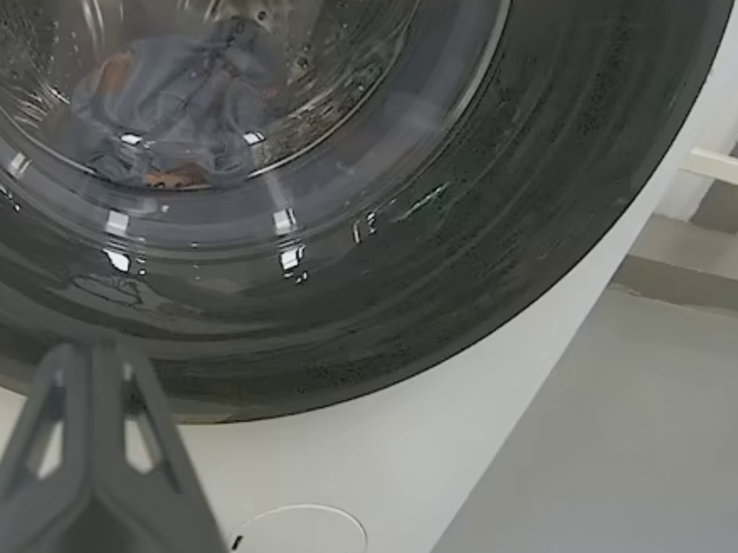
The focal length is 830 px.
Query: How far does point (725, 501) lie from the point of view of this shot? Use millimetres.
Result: Its depth is about 1039 mm.
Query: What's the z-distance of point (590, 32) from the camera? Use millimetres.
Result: It's about 403 mm away.
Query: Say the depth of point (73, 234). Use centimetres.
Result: 41.6 cm.
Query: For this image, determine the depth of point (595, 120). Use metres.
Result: Depth: 0.420 m.
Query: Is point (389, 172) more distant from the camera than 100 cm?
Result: no
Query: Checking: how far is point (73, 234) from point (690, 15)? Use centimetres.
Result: Roughly 30.2 cm in a straight line.
